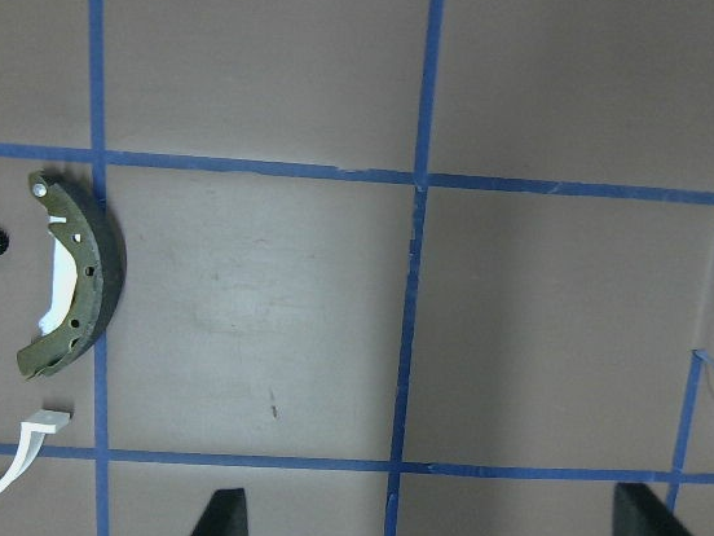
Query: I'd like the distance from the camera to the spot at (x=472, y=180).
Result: I'd say 18.0 in.
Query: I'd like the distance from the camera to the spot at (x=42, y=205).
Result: I'd say 18.1 in.
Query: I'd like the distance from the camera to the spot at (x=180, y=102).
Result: I'd say 17.6 in.
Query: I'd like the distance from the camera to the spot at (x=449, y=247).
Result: I'd say 18.4 in.
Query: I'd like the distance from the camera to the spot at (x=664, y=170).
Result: I'd say 17.9 in.
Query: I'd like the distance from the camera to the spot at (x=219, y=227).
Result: I'd say 18.3 in.
